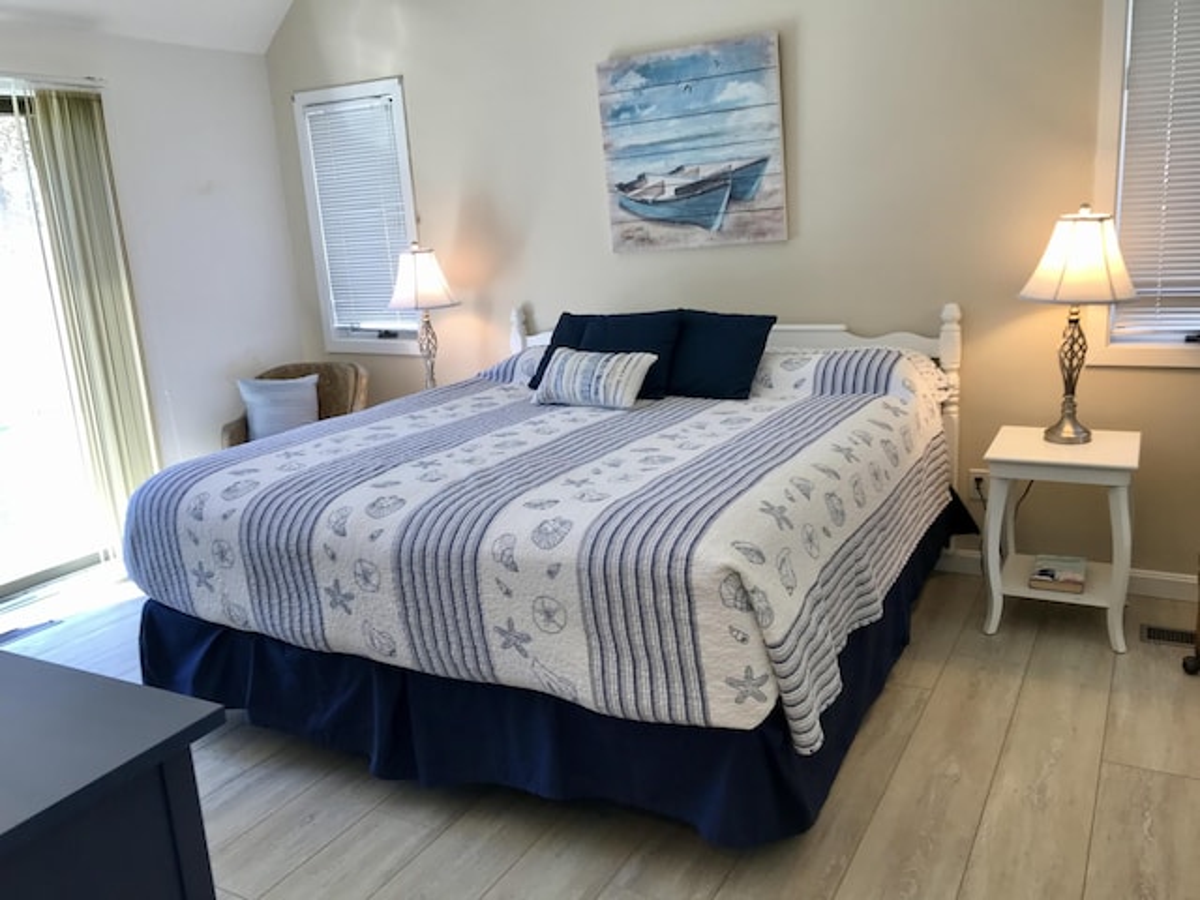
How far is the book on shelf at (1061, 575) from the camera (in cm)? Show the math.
Opposite edges: (1031, 571), (1086, 578)
Physical span ~ 17.2 cm
Span in the image = sqrt((1086 - 1031)**2 + (578 - 571)**2) = 55 px
Focal length ~ 970 px
Distance = focal length * physical span / span in the image = 970 * 17.2 / 55 = 303.3 cm
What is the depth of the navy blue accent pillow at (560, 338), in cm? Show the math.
Opposite edges: (573, 313), (536, 388)
Physical span ~ 32.5 cm
Span in the image = sqrt((573 - 536)**2 + (388 - 313)**2) = 84 px
Distance = focal length * physical span / span in the image = 970 * 32.5 / 84 = 375.3 cm
